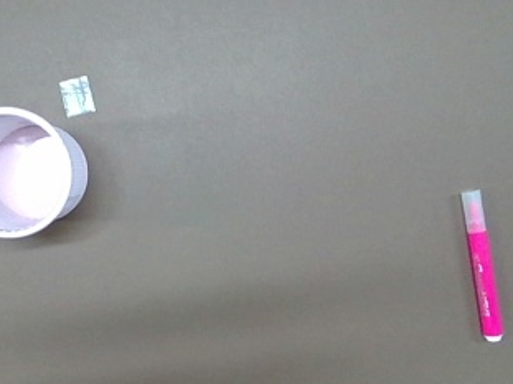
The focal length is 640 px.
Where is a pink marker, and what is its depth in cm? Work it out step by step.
Position in the image: (484, 276)
Edges: (471, 192), (494, 342)
Span in pixels = √((494 − 471)² + (342 − 192)²) = 152 px
True span ≈ 13.0 cm
Depth = focal length × true span / span in pixels = 640 × 13.0 / 152 = 54.7 cm
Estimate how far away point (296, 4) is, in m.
0.519
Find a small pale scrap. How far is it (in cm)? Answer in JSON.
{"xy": [78, 96], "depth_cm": 52.9}
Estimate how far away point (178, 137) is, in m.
0.533
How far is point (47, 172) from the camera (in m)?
0.530
